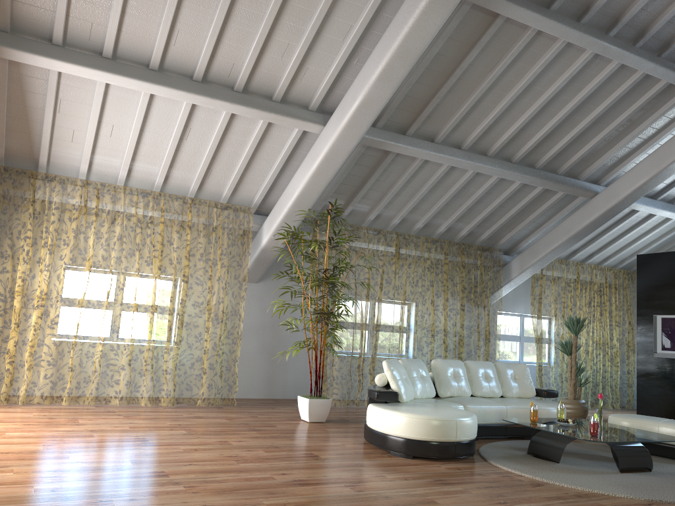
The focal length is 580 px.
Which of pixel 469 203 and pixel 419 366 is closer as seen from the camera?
pixel 419 366

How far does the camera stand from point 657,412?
29.0ft

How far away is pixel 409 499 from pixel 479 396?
3.51 m

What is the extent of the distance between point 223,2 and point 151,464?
388cm

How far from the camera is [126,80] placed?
18.1ft

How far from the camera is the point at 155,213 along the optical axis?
44.3 ft

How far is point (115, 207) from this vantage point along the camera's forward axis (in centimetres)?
1371

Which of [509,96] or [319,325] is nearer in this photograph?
[509,96]

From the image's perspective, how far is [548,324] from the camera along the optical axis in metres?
15.7

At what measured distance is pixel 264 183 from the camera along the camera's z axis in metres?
7.46

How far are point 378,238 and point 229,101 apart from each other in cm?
785

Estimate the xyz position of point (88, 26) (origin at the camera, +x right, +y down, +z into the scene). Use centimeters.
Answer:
(-225, -205, 527)

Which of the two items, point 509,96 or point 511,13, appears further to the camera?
point 509,96

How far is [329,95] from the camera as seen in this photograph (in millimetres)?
6401

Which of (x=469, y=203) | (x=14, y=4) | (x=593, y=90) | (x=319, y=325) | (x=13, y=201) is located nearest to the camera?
(x=14, y=4)

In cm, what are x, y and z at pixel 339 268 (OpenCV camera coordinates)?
(2, 18, 668)

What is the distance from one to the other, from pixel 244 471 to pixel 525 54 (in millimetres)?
5046

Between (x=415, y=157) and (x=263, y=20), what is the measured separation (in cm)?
284

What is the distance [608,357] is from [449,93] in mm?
18283

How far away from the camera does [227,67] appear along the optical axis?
5.88 m

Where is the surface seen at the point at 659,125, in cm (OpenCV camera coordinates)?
(422, -167, 767)

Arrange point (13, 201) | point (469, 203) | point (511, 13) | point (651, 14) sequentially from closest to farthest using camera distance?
point (511, 13), point (651, 14), point (469, 203), point (13, 201)

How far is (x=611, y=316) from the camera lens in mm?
17362
